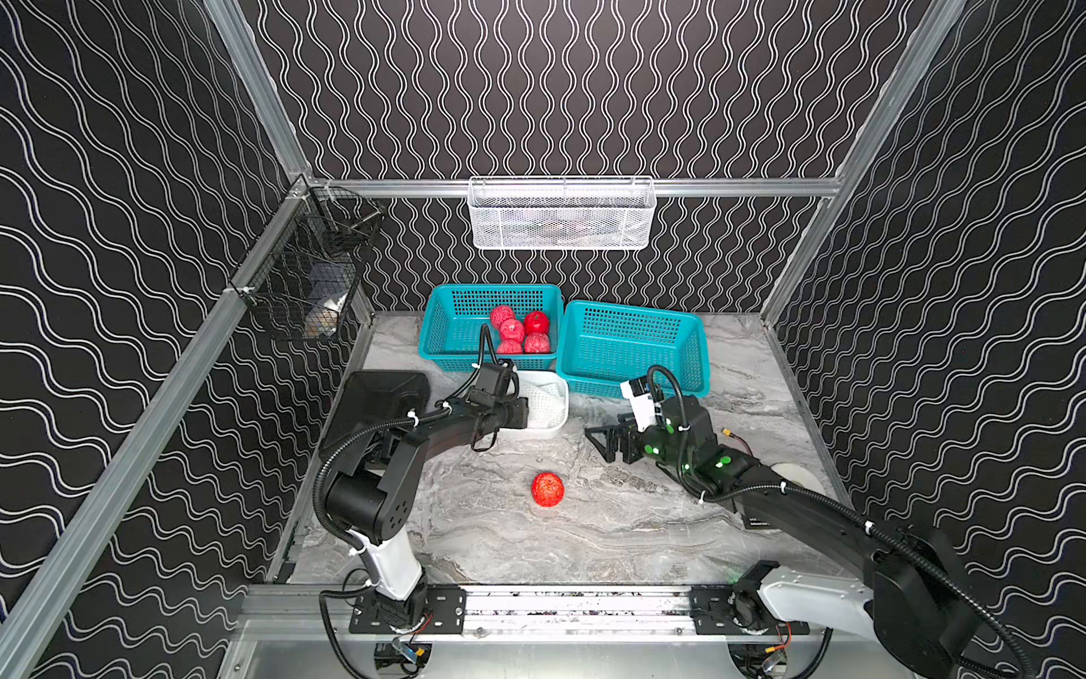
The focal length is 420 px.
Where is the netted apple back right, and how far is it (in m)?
(500, 314), 1.137 m
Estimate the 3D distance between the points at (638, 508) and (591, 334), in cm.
47.2
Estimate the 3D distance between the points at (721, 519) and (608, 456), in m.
0.33
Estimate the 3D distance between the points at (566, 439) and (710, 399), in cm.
37.7
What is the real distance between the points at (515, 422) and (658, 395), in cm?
31.2
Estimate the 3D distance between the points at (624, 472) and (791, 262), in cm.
71.8
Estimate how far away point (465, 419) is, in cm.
66.4
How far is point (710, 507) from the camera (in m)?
0.88
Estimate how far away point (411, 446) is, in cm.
49.9
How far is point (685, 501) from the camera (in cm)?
89.2
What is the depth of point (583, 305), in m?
1.11
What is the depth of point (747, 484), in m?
0.59
